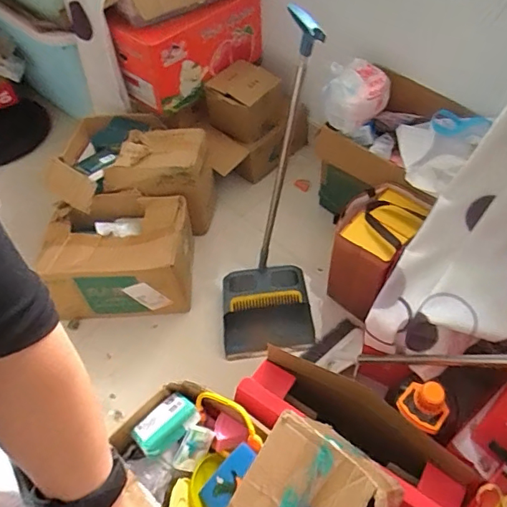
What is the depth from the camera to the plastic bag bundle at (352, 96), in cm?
129.2
